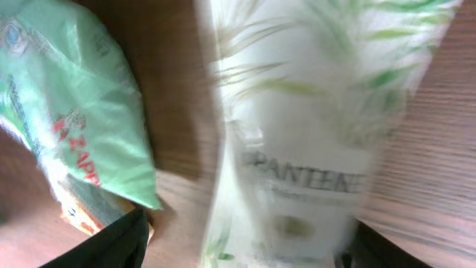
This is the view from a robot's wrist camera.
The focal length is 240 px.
How far left or right, up or down, and forward or back must the fingertips move to reach the green packet at pixel column 71, row 115? Report lengths in cm. Round it. -> 8 left, 3 up, 3 forward
